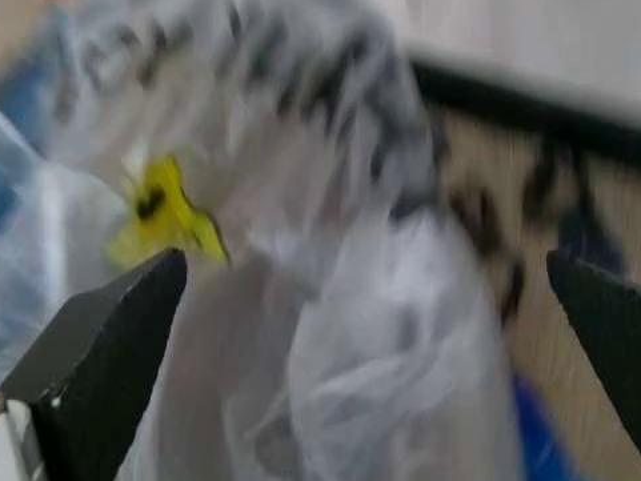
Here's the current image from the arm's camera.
Is the spot at x=529, y=340 nearer than 50 centimetres to the camera or not? Yes or no?
Answer:
Yes
Can you tell if the spot at x=613, y=35 is more than 20 centimetres away from the camera? Yes or no?
Answer:
Yes
How far is the spot at x=575, y=472 located from the spot at x=539, y=332? Round it.
Answer:
8 centimetres
If I'm looking through this camera, how far away is the spot at x=539, y=332? Round it.
Answer:
35 centimetres
